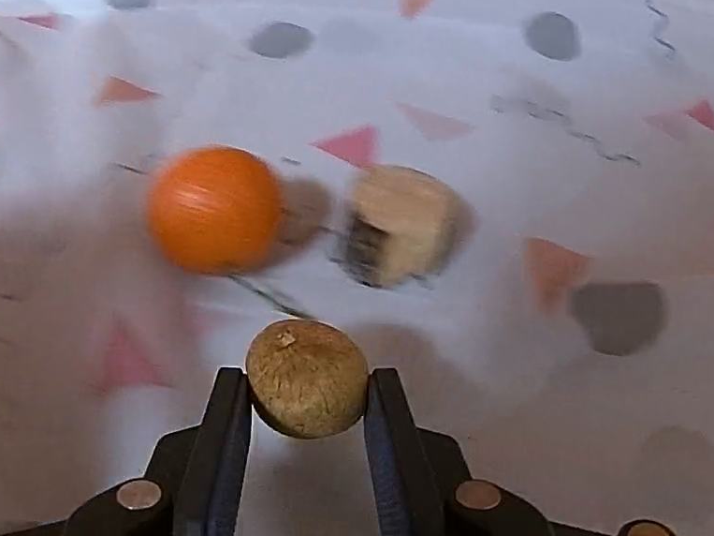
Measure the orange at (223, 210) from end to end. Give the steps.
Real size ≈ 4.1 cm
Endpoints: (147, 210), (282, 210)
Size in pixels = 282 − 147 = 135 px
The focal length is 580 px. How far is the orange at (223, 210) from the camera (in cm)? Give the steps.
Depth = focal length × real size / size in pixels = 580 × 4.1 / 135 = 17.6 cm
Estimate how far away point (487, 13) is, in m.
0.28
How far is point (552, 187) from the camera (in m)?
0.20
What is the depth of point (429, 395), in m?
0.15
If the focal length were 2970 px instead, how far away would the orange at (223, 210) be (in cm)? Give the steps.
Depth = focal length × real size / size in pixels = 2970 × 4.1 / 135 = 90.2 cm
